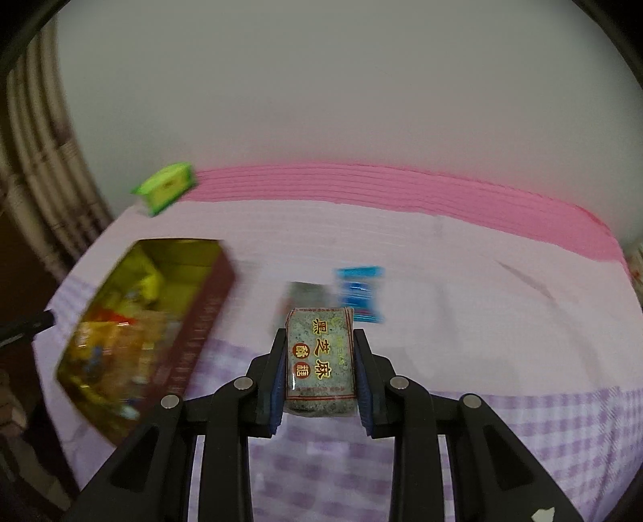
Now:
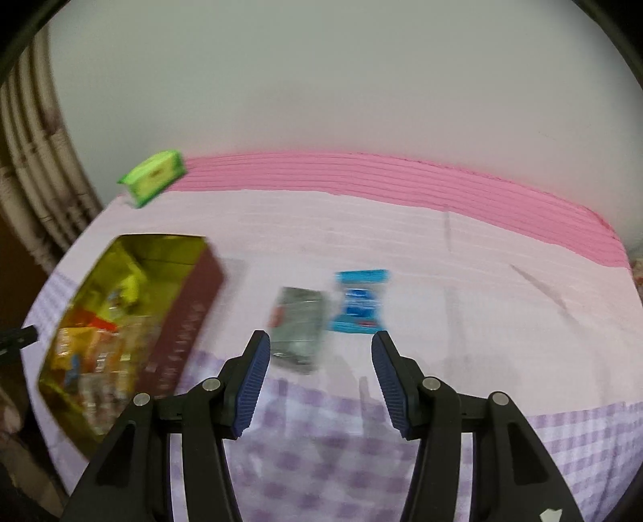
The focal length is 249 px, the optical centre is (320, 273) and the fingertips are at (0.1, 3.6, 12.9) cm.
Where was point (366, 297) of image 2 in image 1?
[364, 290]
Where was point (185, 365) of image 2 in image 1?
[201, 351]
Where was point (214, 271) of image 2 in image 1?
[228, 271]
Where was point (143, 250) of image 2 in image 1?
[160, 254]
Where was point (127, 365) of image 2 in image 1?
[148, 353]
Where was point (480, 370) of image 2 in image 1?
[471, 357]
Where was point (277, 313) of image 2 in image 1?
[284, 304]
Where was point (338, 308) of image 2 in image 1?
[338, 299]
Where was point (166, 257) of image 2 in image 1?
[183, 260]
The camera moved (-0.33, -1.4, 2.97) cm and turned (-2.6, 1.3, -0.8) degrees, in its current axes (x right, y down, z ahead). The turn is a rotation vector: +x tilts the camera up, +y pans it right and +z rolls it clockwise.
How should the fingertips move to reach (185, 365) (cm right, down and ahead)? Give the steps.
Match in image 1: (201, 351)
Lens distortion: too large to triangulate
Depth ≈ 17.7 cm
Right of the camera ≈ -11.4 cm
Down from the camera ≈ 7.8 cm
Offset = (right, down, depth) - fingertips = (-11.4, 7.8, 17.7) - (0.1, 3.6, 12.9) = (-11.5, 4.2, 4.8) cm
If I closed now, would that point be between the fingertips? no
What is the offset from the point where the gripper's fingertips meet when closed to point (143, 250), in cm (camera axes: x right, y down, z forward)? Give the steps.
Match in image 1: (160, 254)
Lens distortion: too large to triangulate
Depth ≈ 25.1 cm
Right of the camera ≈ -22.1 cm
Down from the camera ≈ -2.9 cm
Offset = (right, down, depth) - fingertips = (-22.1, -2.9, 25.1) - (0.1, 3.6, 12.9) = (-22.2, -6.5, 12.2) cm
If I closed now, would that point be between the fingertips? no
